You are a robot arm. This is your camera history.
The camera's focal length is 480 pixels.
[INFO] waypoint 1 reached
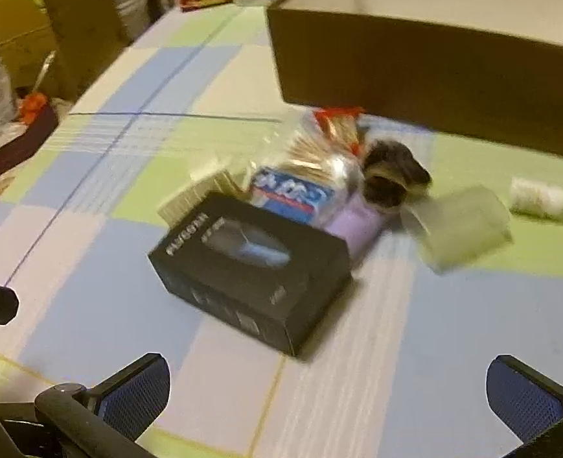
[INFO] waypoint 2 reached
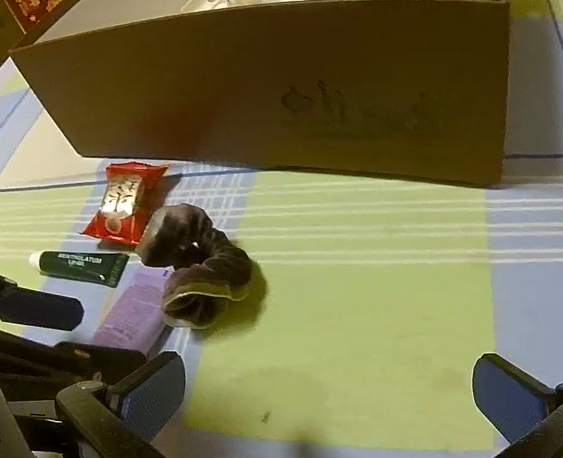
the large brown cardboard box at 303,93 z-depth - 26 cm
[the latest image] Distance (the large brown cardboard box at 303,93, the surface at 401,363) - 15 cm
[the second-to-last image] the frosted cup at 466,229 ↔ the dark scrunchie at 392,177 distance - 7 cm
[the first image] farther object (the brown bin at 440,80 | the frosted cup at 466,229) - the brown bin
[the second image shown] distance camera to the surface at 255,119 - 29 cm
